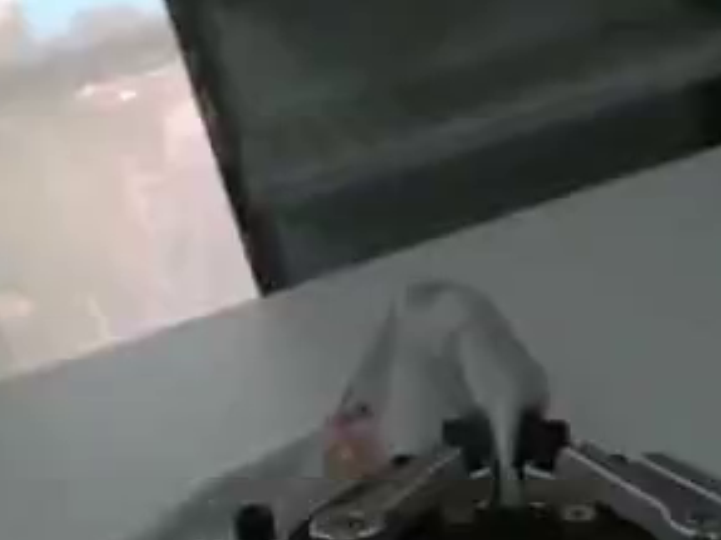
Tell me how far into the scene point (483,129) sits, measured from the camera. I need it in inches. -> ~45.2 in.
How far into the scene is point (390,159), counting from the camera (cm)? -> ~114.1 cm.
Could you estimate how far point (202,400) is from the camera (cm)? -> ~49.5 cm.
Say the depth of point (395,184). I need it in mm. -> ~1541 mm.
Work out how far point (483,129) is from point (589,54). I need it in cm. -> ~33.0 cm.
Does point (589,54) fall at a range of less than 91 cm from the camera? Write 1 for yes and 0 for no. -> 0
